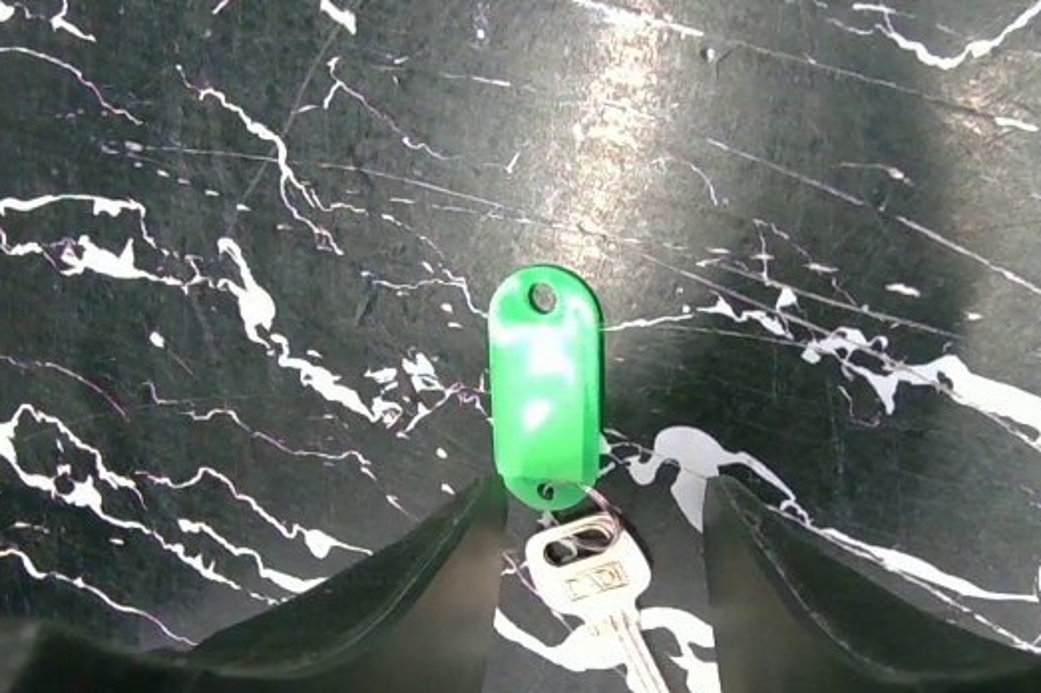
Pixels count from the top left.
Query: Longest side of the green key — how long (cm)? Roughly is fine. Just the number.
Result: 5
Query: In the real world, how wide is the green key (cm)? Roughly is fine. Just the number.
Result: 2
